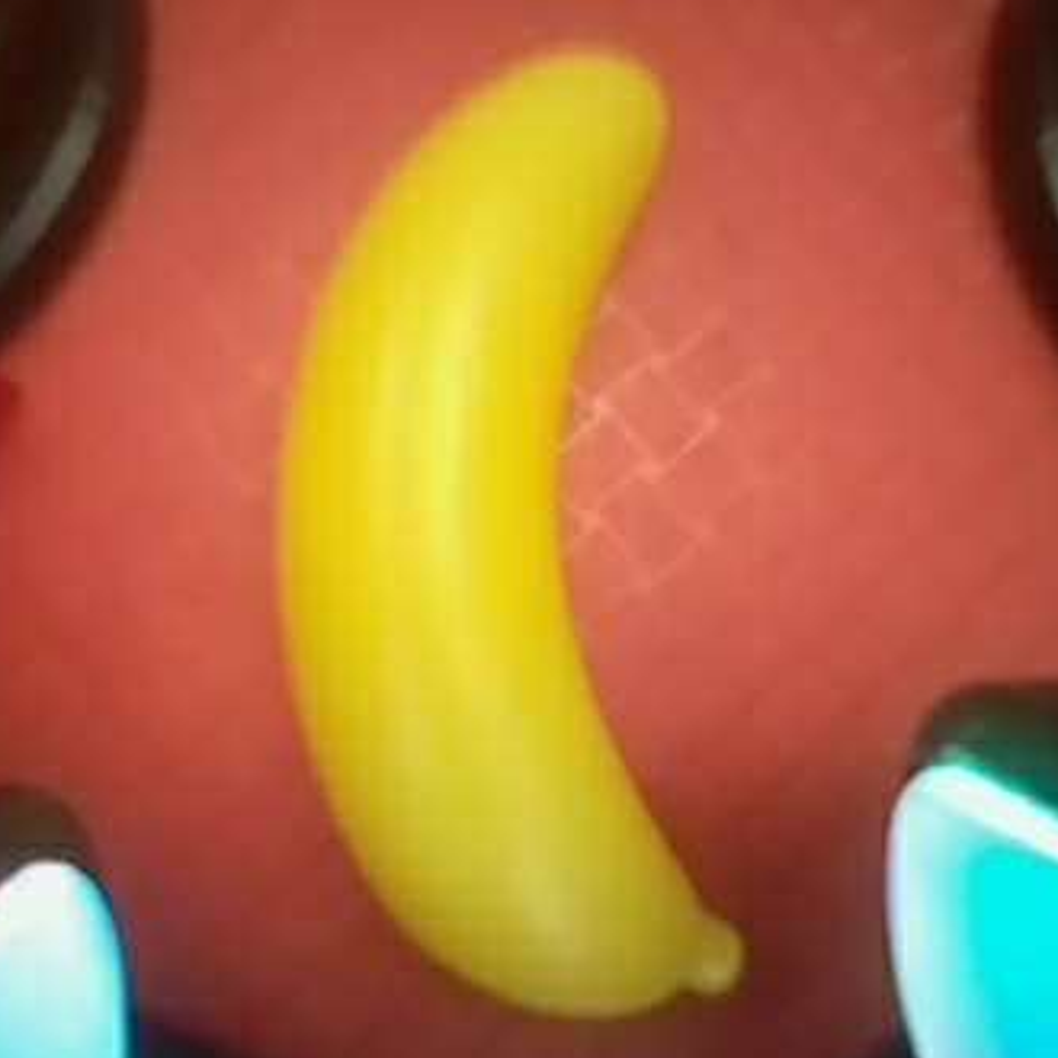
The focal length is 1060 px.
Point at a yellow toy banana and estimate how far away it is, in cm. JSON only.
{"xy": [498, 828], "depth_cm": 8.4}
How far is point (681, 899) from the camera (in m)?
0.09
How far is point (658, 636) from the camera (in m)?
0.11
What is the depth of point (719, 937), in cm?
9.4
